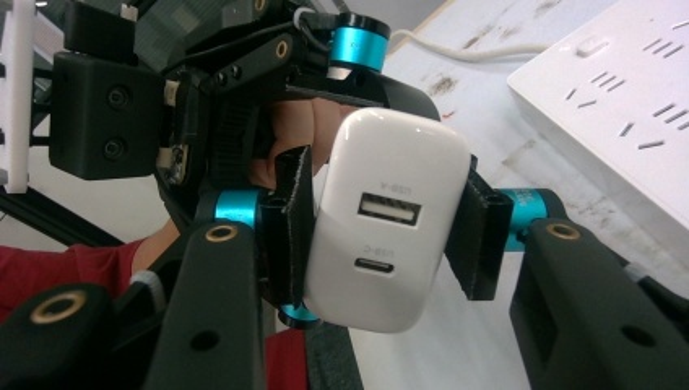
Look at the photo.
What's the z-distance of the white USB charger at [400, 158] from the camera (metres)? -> 0.085
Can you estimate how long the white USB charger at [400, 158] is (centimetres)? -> 5.6
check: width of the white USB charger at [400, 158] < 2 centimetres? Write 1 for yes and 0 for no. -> 0
